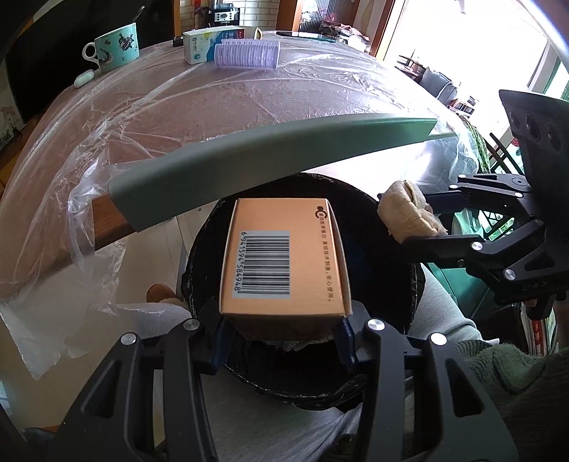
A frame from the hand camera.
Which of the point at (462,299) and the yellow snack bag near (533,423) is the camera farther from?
Yellow snack bag not found
Which of these is closer to the viewer: the point at (236,176) or the point at (222,396)?
The point at (236,176)
distance from camera to the box near (285,256) in mm? No need to be exact.
87 mm
From the camera, how far is the point at (345,340) in mm? No need to be exact.
76 mm
